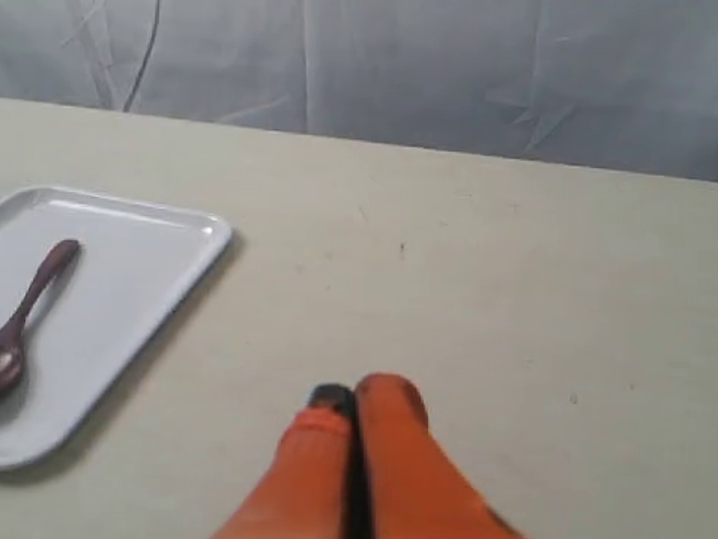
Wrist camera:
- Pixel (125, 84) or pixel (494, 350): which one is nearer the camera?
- pixel (494, 350)
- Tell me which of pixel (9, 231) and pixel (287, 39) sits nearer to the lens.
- pixel (9, 231)
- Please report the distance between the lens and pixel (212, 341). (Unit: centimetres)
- about 47 cm
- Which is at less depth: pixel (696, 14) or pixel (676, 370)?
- pixel (676, 370)
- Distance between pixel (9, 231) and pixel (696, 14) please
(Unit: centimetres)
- about 65 cm
